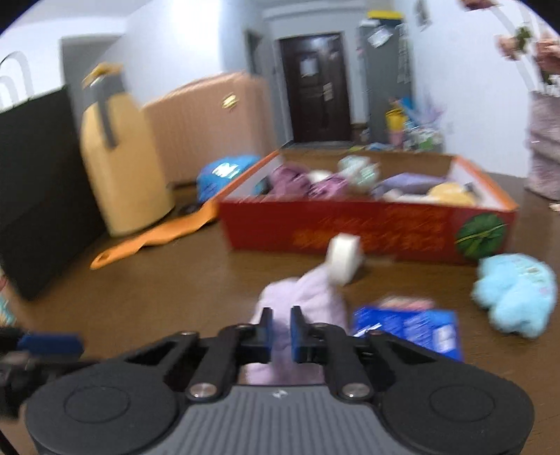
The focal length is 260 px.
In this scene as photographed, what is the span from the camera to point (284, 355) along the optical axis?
129mm

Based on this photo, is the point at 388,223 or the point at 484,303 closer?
the point at 484,303

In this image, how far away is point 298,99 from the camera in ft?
13.293

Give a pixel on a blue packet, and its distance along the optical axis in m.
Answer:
[413, 329], 0.152 m

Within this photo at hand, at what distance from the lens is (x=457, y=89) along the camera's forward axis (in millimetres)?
1104

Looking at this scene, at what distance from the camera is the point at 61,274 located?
13.07 inches

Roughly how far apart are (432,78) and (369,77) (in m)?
0.941

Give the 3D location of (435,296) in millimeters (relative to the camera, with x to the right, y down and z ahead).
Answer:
(139, 39, 204)

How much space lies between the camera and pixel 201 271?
287 mm

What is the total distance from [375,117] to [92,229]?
2941mm

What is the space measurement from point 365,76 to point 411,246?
289.9 centimetres

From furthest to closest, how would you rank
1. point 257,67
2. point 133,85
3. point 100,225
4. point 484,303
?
point 257,67, point 133,85, point 100,225, point 484,303

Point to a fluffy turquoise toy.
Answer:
(518, 294)

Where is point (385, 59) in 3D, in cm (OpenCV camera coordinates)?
(112.2, -208.6, 206.7)

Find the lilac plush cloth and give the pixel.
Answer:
(305, 305)

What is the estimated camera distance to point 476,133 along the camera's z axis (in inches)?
39.33

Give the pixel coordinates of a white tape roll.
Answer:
[345,259]

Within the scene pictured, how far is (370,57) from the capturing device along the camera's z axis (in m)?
2.108

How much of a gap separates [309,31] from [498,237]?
4.896 m

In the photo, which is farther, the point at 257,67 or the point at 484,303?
the point at 257,67

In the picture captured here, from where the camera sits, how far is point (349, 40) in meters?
3.201
